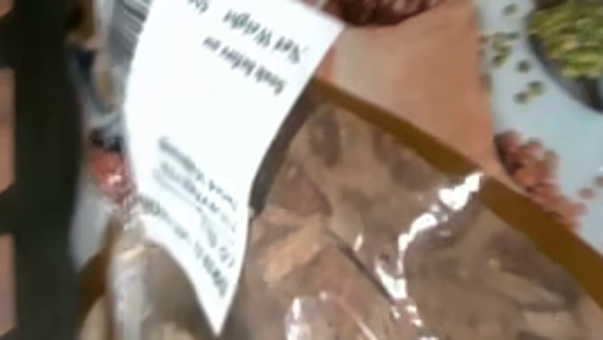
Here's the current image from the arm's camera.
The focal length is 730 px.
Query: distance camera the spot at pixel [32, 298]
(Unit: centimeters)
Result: I'd estimate 16.6 centimeters.
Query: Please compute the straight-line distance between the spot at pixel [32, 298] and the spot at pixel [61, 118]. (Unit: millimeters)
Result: Around 45 millimeters, point to point.
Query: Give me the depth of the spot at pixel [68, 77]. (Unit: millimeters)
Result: Maybe 141 millimeters.
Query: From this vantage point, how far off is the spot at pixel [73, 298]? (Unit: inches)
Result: Roughly 6.7 inches.
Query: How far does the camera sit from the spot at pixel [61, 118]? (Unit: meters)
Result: Roughly 0.146 meters from the viewpoint.
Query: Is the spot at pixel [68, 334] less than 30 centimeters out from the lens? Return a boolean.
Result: True
